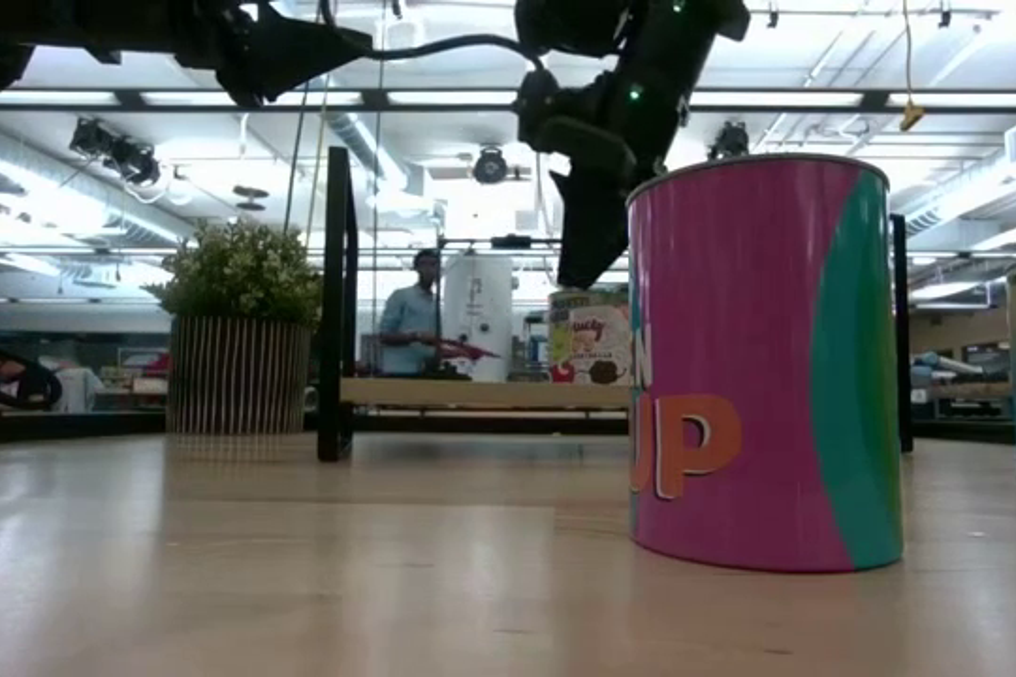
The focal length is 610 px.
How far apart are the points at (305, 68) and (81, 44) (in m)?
0.114
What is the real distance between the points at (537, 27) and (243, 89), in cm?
19.9
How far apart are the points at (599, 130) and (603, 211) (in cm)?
6.7
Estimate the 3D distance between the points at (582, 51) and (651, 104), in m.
0.072
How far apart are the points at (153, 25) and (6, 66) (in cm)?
13.3
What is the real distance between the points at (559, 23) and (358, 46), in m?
0.135
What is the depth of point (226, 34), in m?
0.370
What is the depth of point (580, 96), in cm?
42.6
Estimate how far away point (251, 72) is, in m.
0.388
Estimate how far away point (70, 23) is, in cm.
30.5
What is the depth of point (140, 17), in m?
0.314
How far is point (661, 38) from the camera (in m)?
0.400
